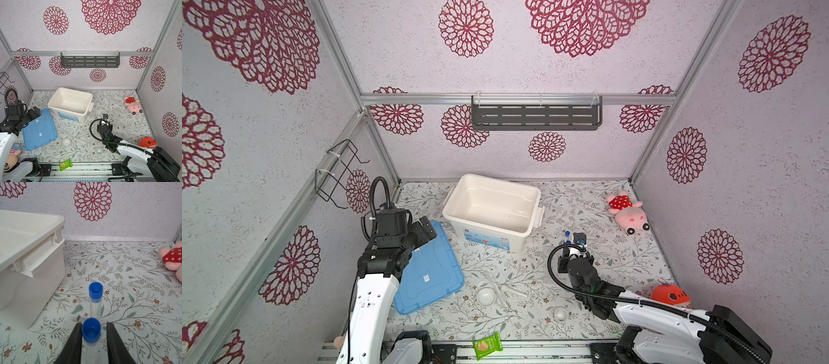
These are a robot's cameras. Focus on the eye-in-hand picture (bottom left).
estimated depth of the blue cap at <91, 330> ... 81 millimetres
